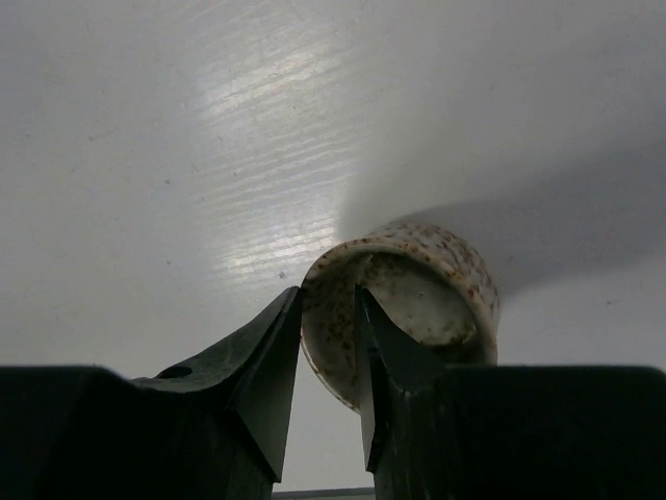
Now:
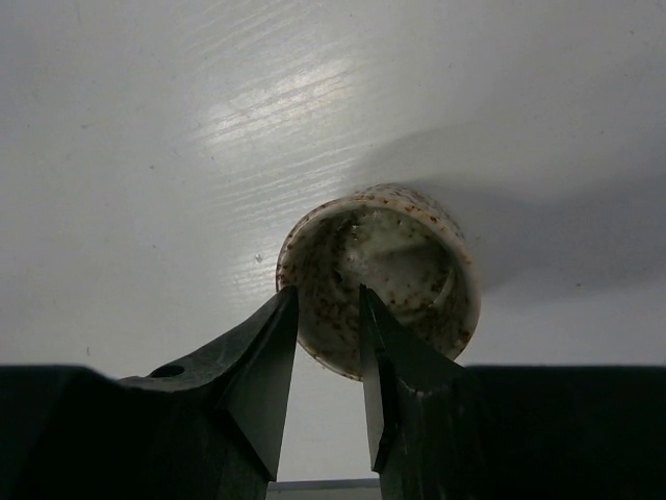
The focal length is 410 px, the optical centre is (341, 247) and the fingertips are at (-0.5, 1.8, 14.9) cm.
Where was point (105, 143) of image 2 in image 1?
[114, 155]
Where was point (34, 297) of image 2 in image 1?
[38, 315]
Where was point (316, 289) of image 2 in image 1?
[337, 304]
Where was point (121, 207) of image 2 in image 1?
[131, 222]
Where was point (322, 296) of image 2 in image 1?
[341, 312]
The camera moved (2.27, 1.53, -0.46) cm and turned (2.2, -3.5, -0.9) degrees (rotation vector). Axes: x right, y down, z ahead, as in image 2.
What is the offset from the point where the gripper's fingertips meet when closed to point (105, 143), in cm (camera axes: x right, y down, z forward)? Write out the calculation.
Same point in image 1: (114, 155)
Lens distortion: small
Without the rotation = (114, 155) rotated by (-2.2, 3.5, 0.9) degrees = (149, 171)
Disparity in x = 149 - 105 = 44 px
Pixels from centre = 149 - 341 = -192 px
Depth = (focal length * move right - pixels from centre * move ahead) / disparity = (410 * 2.27 - (-192) * (-0.46)) / 44 = (930.7 - 88.32) / 44 = 842.38 / 44 = 19.1 cm
Right of the camera ~ -11.1 cm
Down from the camera ~ -5.0 cm
Offset = (right, down, depth) - fingertips = (-11.1, -5.0, 19.1) - (-0.5, 1.8, 14.9) = (-10.6, -6.8, 4.2) cm
Is that point where the fingertips would close? no
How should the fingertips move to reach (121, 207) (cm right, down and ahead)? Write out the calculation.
Same point in image 1: (131, 222)
Lens distortion: small
Without the rotation = (131, 222) rotated by (-2.2, 3.5, 0.9) degrees = (162, 235)
Disparity in x = 162 - 121 = 41 px
Pixels from centre = 162 - 341 = -179 px
Depth = (focal length * move right - pixels from centre * move ahead) / disparity = (410 * 2.27 - (-179) * (-0.46)) / 41 = (930.7 - 82.34) / 41 = 848.36 / 41 = 20.7 cm
Right of the camera = (x - centre x) * depth / focal length = (121 - 341) * 20.7 / 410 = -11.1 cm
Down from the camera = (y - centre y) * depth / focal length = (207 - 247) * 20.7 / 410 = -2.0 cm
Offset = (right, down, depth) - fingertips = (-11.1, -2.0, 20.7) - (-0.5, 1.8, 14.9) = (-10.6, -3.8, 5.8) cm
Is that point where the fingertips would close? no
